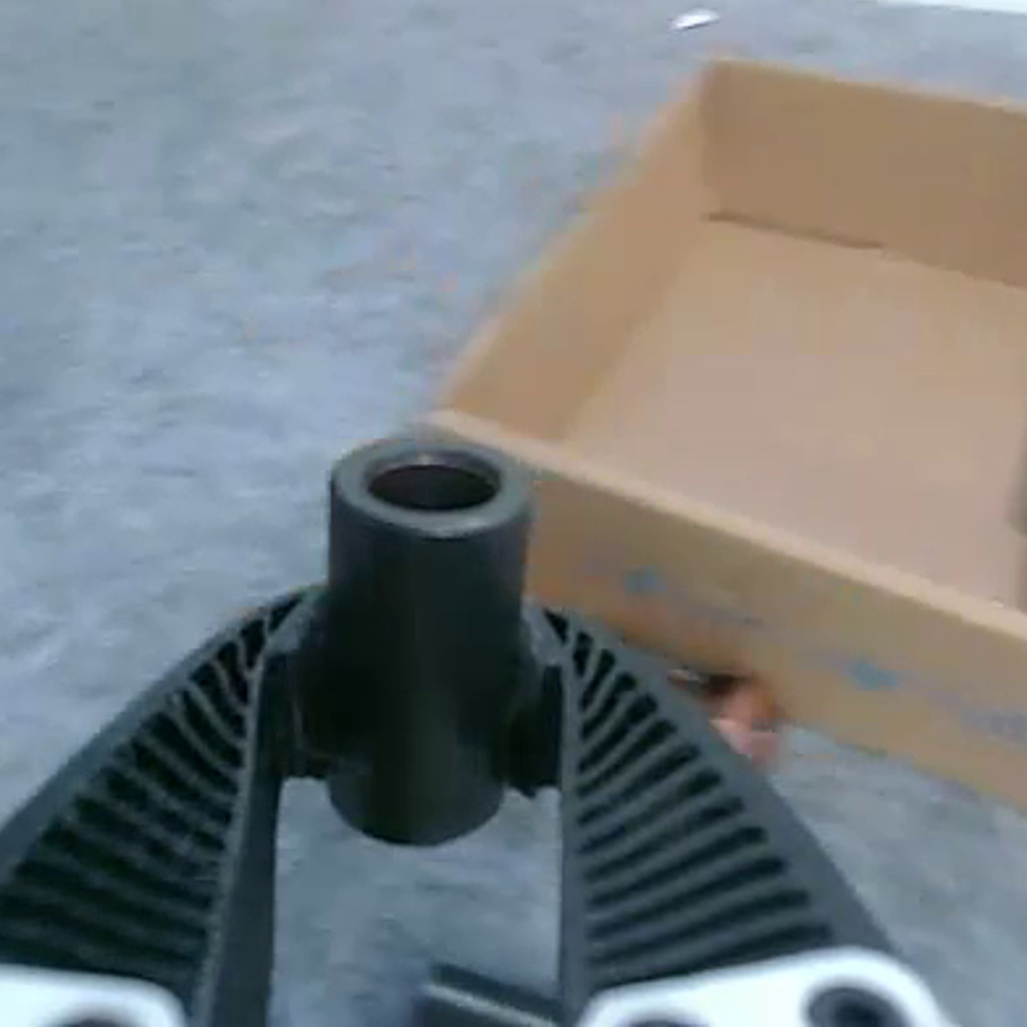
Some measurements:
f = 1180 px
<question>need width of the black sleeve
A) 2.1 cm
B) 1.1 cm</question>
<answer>A)</answer>
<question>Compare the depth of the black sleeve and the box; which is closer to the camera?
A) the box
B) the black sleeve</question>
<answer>B)</answer>
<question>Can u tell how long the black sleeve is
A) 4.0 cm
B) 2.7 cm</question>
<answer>A)</answer>
